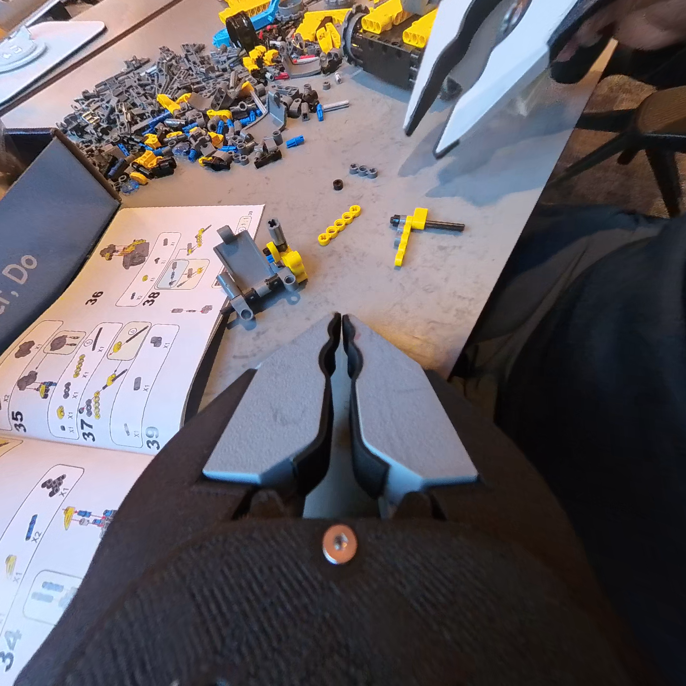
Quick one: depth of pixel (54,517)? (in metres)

0.127 metres.

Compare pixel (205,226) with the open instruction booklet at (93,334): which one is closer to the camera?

The open instruction booklet at (93,334).

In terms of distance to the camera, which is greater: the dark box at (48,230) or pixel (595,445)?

The dark box at (48,230).

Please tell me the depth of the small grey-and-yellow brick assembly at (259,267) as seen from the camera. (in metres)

0.186 metres.

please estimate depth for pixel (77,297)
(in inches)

7.7 inches.

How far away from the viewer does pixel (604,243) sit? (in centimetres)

27.0 centimetres.

